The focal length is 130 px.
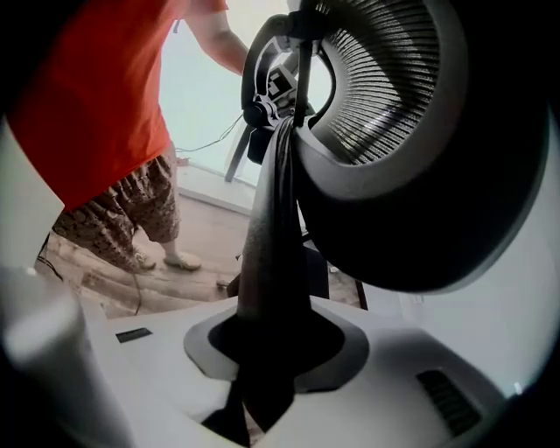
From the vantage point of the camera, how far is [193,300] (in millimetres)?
666

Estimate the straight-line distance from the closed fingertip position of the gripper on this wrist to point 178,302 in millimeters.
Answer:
895

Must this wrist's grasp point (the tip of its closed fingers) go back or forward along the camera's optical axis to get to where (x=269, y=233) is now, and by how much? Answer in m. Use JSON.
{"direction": "back", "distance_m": 0.030}

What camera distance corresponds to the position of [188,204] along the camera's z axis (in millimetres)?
973

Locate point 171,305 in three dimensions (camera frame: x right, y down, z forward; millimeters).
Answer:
(-643, 489, 575)

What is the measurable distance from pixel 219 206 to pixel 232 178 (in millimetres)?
291

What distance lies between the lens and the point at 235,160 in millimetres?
1031

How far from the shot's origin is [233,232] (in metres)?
1.080

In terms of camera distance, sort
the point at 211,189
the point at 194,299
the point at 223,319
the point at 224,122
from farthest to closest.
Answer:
the point at 211,189 > the point at 224,122 > the point at 194,299 > the point at 223,319

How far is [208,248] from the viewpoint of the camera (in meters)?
0.902

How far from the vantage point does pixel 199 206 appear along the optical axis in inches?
40.39

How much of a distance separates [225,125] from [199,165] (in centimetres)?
45.6

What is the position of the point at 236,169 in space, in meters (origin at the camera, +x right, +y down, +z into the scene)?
(-0.395, -0.489, 1.111)

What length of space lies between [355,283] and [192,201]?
6.889 ft

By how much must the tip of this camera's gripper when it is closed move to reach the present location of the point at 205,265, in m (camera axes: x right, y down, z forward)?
(-0.518, 0.241, 0.720)

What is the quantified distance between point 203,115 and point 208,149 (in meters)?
0.288

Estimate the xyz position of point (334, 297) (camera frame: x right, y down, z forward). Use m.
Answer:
(0.604, 0.822, 1.305)

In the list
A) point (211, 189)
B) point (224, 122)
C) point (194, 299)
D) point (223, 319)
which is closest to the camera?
point (223, 319)

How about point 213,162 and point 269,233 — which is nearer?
point 269,233

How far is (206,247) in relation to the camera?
90.1 centimetres

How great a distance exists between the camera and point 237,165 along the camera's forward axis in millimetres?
1075

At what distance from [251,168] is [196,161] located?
0.531m

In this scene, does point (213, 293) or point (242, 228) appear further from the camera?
point (242, 228)

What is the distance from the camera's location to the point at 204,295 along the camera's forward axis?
2.364 ft

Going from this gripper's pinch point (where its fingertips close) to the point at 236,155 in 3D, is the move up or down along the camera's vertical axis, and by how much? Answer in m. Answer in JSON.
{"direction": "up", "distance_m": 0.618}

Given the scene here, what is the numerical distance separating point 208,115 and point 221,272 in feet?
3.923

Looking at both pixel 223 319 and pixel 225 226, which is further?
pixel 225 226
